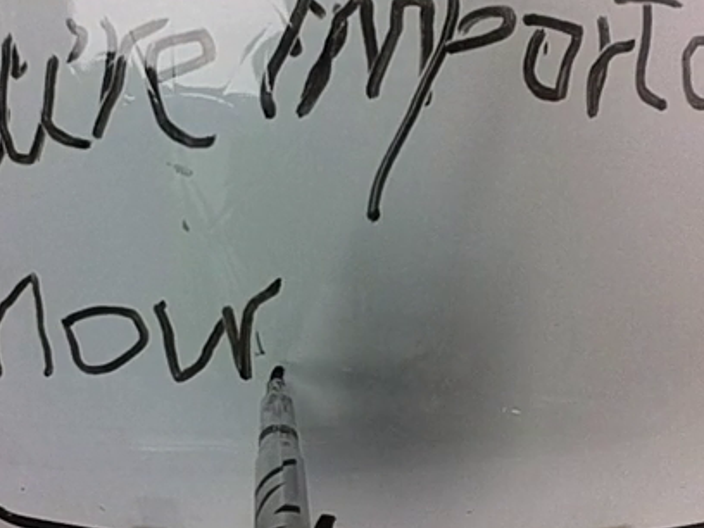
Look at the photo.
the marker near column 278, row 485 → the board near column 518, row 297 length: 8 cm.
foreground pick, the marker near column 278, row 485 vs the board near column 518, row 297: The marker.
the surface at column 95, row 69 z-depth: 12 cm.
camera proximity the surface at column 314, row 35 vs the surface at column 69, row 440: The surface at column 314, row 35.
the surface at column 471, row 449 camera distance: 16 cm.
